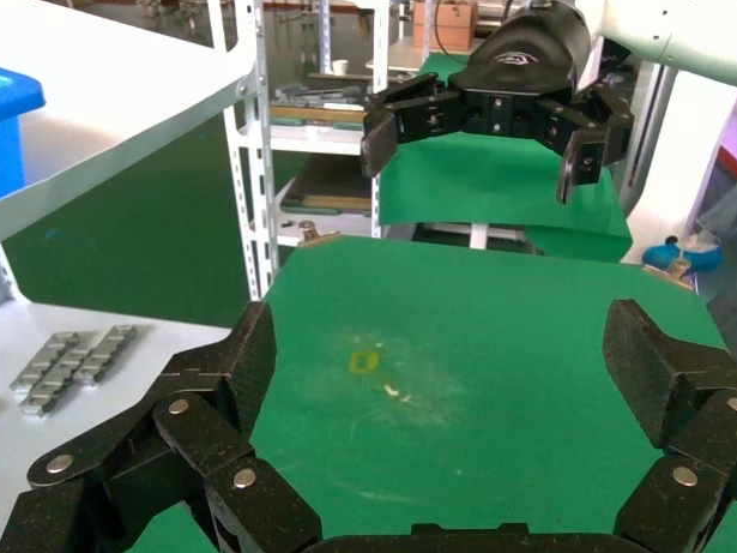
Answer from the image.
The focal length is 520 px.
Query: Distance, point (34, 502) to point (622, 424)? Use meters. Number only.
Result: 0.524
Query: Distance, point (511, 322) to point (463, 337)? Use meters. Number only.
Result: 0.071
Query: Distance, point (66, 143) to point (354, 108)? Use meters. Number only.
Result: 1.165
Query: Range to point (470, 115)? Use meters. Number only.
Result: 0.317
